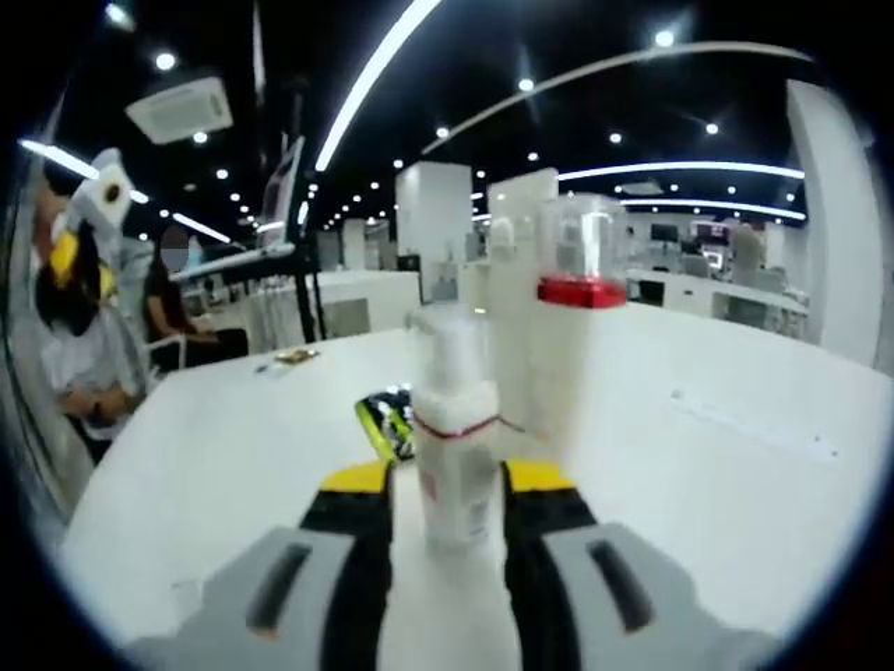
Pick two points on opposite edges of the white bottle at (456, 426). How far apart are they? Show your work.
Real size ≈ 2.8 cm
Opposite edges: (415, 427), (496, 426)
Size in the image = √((496 - 415)² + (427 - 426)²) = 81 px
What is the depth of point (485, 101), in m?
2.640
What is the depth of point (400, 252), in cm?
475.6
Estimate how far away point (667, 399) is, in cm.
23.7
